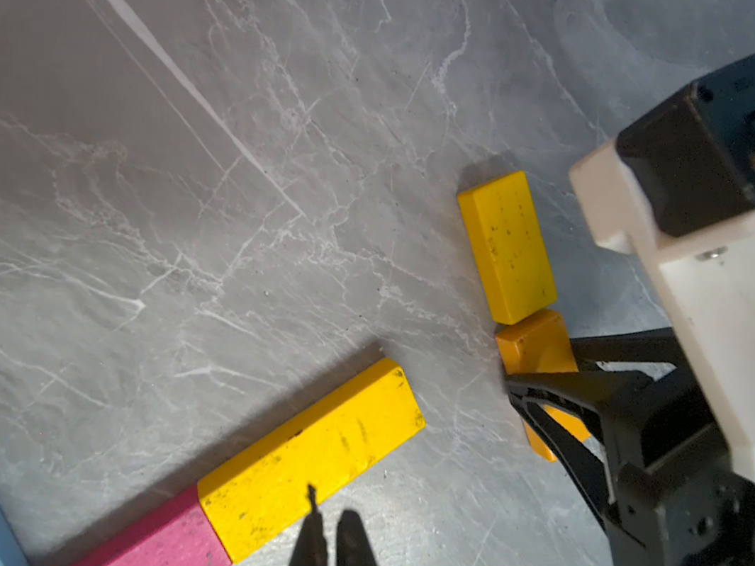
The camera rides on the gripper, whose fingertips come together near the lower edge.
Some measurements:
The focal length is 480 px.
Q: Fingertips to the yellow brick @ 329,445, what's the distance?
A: 9.7 centimeters
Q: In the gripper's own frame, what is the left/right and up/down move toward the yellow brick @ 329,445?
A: left by 0.3 centimeters; down by 5.7 centimeters
